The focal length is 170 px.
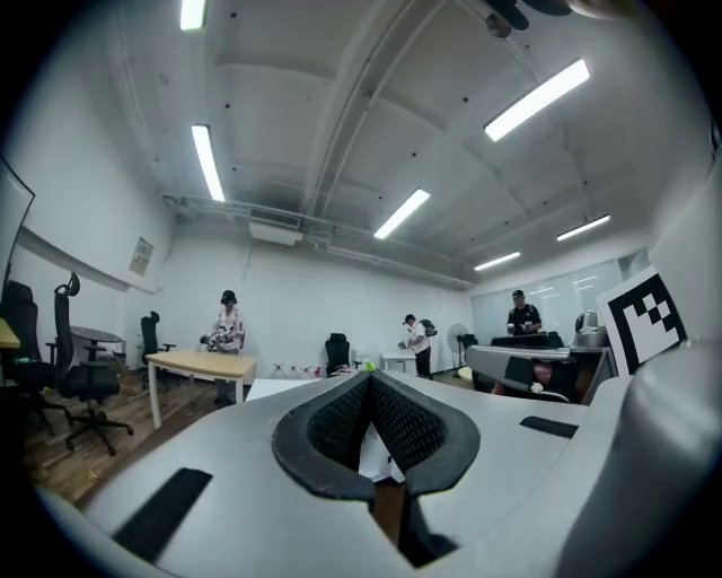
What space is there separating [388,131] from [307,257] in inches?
110.88

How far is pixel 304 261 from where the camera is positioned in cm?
358.3

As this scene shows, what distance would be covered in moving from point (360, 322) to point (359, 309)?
284 mm

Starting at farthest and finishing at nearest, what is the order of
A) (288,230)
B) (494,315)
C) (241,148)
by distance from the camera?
(494,315) > (288,230) > (241,148)

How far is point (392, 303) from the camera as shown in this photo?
14.008ft

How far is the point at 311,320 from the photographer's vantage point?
3.38 meters

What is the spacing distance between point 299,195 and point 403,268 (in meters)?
2.79

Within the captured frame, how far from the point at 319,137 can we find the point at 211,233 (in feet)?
9.82

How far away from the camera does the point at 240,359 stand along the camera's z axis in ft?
5.83

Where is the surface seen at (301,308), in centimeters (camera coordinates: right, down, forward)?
(-128.4, 40.8, 335.0)

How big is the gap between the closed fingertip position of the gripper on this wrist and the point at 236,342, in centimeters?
282.7

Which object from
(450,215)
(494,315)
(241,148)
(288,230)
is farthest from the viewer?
(494,315)

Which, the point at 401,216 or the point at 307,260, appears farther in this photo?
the point at 307,260

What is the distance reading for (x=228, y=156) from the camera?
176.3 cm

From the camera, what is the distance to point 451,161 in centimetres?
217.4

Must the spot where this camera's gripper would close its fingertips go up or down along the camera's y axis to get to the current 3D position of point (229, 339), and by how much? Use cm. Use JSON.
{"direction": "down", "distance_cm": 67.3}

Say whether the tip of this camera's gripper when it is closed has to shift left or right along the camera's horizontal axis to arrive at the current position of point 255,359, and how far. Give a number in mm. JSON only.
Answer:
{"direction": "left", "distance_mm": 1490}

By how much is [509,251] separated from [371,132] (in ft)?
16.82

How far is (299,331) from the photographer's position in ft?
10.62

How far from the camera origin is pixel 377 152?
214.5 cm

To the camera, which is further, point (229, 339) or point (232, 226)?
point (232, 226)

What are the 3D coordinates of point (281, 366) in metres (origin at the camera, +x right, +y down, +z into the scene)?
(-1.574, 1.470, 2.880)

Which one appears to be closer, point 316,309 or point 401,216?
point 401,216

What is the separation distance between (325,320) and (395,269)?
2.23m

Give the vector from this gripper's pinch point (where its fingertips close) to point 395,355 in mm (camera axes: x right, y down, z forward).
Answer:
(650, 1368, 3377)

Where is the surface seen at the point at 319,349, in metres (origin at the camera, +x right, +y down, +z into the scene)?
(-0.917, 1.242, 3.317)

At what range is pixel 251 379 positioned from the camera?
264.7 centimetres
